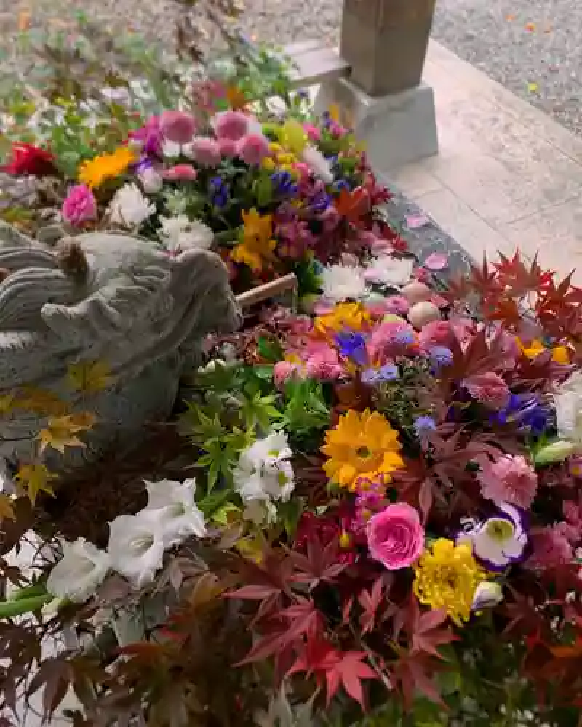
* **the red maple leaf near 333,668 distance to camera:** 4.2ft.
* **nearer of the stone post base and the yellow pompom flower near 448,579:** The yellow pompom flower.
* **the white petal flower near 137,545 vs point 320,138 nearer:** The white petal flower near 137,545.
* **nearest to cam (point 540,374|point 470,226):** Point 540,374.
* **the white petal flower near 137,545 / the yellow pompom flower near 448,579 distance:** 1.1ft.
* **point 109,451 depth estimate:** 5.0ft.
